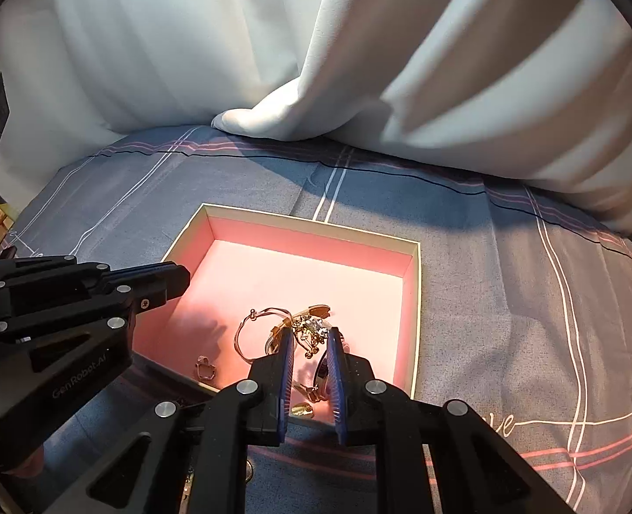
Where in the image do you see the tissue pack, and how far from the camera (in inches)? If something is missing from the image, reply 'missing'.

missing

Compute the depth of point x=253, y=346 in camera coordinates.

That's 7.8 inches.

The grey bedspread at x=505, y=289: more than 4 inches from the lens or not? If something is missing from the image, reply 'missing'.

Yes

